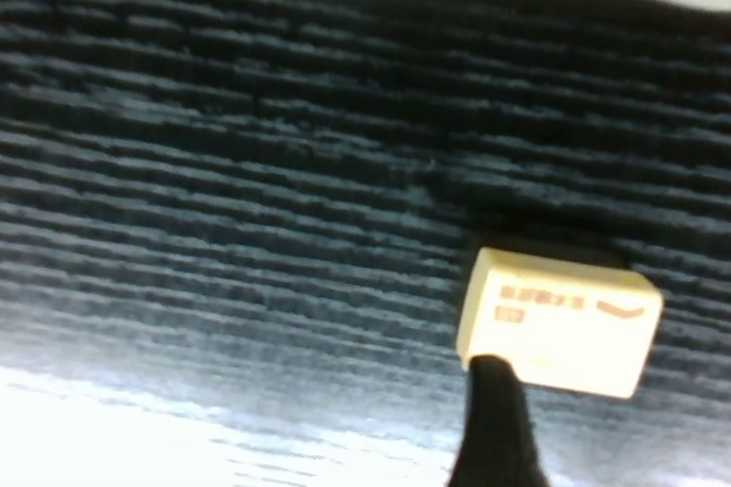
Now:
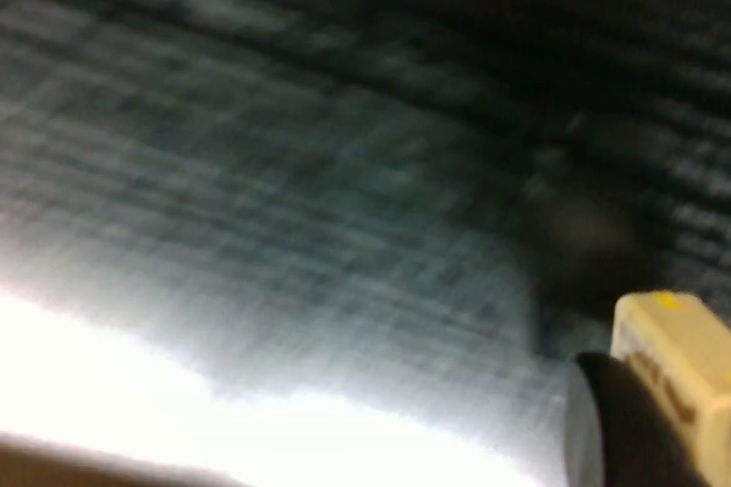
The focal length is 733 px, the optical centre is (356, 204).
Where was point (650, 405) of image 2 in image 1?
on the gripper
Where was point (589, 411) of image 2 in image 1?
on the gripper
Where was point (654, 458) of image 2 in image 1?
on the gripper
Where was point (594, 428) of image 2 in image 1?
on the gripper
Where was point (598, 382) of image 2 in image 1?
on the gripper
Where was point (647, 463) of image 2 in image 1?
on the gripper
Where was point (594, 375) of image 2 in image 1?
on the gripper
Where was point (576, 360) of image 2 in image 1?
on the gripper
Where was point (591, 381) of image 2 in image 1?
on the gripper
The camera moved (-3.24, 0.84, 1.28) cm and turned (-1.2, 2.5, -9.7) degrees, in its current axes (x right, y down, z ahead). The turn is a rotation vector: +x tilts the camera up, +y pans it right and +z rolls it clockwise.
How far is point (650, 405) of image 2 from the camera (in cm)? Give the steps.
In image 1: it moves with the camera, so can't triangulate
Estimated depth ≈ 9.6 cm
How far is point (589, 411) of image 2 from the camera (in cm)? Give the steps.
In image 1: it moves with the camera, so can't triangulate
Estimated depth ≈ 9.9 cm
